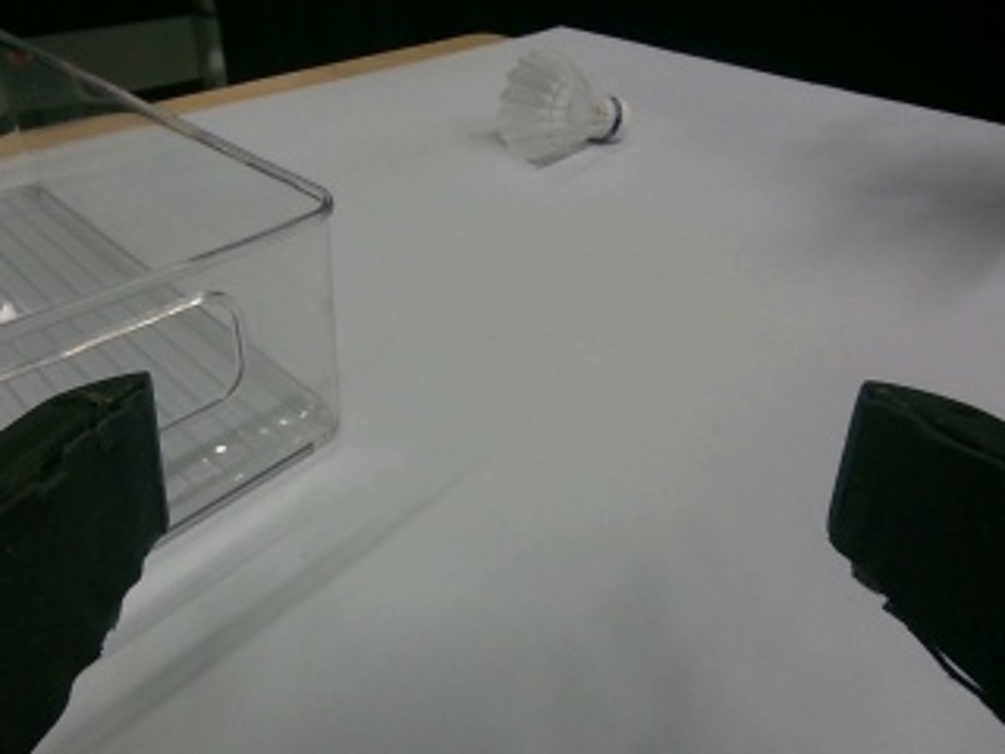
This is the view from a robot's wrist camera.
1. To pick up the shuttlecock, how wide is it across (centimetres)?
6.3 cm
